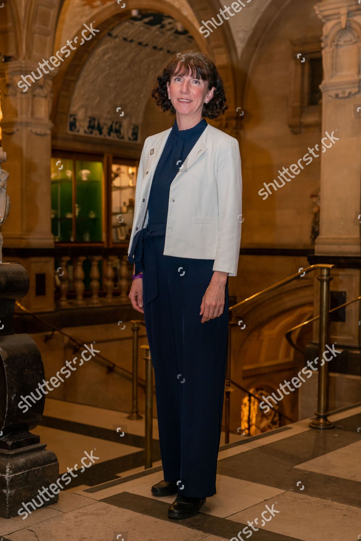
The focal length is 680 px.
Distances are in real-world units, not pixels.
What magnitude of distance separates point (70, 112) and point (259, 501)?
11187 millimetres

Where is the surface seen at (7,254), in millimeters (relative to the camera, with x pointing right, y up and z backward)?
(-2608, 247, -10180)

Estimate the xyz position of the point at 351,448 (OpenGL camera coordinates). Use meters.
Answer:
(1.05, -1.09, -4.15)

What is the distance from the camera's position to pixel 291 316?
41.3 ft

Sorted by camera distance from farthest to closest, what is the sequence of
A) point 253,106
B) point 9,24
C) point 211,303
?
point 253,106
point 9,24
point 211,303

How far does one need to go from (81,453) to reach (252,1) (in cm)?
830

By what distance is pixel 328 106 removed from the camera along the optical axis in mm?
6875

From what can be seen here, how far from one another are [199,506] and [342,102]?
497 centimetres

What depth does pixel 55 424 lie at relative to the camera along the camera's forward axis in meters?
6.98

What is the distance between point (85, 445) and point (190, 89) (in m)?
4.32

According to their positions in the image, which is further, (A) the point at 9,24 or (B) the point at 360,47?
(A) the point at 9,24

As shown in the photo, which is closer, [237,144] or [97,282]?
[237,144]

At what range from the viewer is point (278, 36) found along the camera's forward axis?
11.6 metres

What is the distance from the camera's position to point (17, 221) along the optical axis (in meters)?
10.2

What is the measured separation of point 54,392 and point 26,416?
704cm

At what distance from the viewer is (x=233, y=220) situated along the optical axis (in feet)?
8.93

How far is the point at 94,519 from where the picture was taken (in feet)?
9.34

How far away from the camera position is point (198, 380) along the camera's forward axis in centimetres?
282

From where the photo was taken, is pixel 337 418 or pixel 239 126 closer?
pixel 337 418

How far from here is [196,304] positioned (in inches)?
111

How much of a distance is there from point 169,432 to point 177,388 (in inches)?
8.1

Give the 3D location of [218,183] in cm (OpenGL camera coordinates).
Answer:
(15, 36, -277)

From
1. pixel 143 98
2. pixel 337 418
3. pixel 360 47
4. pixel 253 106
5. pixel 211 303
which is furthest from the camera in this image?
pixel 143 98
